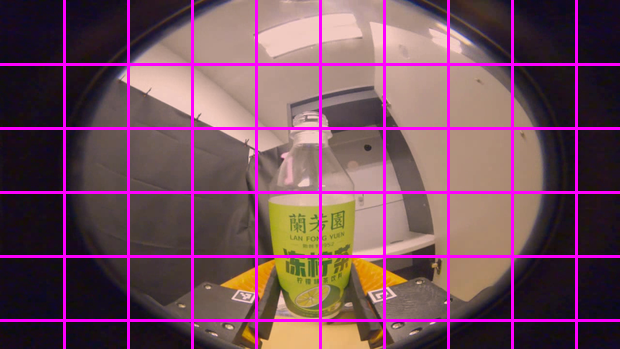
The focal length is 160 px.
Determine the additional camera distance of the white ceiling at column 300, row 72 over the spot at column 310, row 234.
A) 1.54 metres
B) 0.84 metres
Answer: A
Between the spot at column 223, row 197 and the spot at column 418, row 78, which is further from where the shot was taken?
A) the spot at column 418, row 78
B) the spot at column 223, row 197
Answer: B
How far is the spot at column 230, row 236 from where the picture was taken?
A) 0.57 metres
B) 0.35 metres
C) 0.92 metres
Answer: C
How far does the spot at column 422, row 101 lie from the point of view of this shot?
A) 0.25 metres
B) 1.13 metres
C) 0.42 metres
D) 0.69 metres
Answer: A
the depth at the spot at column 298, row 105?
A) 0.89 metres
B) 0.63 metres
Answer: B
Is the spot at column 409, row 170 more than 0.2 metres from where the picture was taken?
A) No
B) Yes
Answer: B
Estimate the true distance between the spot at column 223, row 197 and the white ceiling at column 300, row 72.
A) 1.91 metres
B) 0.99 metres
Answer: A
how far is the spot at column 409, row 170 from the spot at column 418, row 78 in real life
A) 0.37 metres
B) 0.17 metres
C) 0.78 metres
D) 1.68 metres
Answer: A
